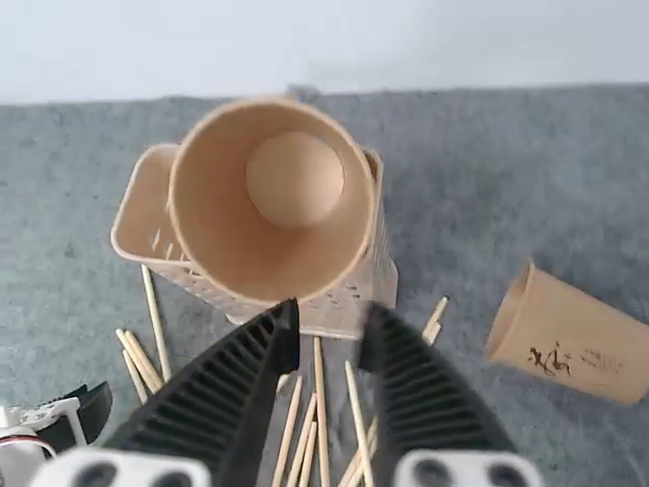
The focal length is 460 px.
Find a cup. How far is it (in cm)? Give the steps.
Position in the image: (567, 340)
Edges: (561, 384), (590, 296)
Size in the image = √((590 - 561)² + (384 - 296)²) = 93 px
True size ≈ 5.9 cm
Depth = focal length · true size / size in the image = 460 · 5.9 / 93 = 29.2 cm
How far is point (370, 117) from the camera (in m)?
0.46
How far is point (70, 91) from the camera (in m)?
0.52
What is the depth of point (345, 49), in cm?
41.8
